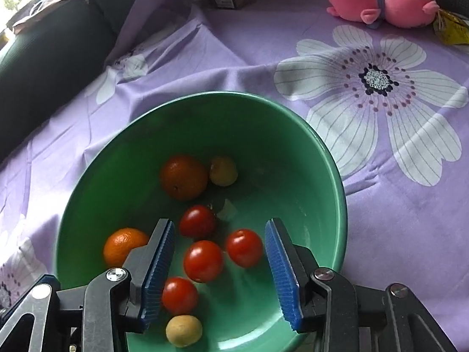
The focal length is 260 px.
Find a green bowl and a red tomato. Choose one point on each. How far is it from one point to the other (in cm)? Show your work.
Green bowl: pixel (288, 175), depth ≈ 18.5 cm
Red tomato: pixel (203, 260), depth ≈ 17.2 cm
Offset in the image plane ≈ 8.4 cm
Depth offset = 18.5 - 17.2 = 1.3 cm
Total distance = sqrt(offset in the image plane^2 + depth offset^2) = sqrt(8.4^2 + 1.3^2) = 8.5 cm
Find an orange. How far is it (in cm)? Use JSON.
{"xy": [123, 241], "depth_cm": 19.1}
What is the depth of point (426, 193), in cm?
16.8
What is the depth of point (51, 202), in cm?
30.6
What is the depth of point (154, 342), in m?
0.156
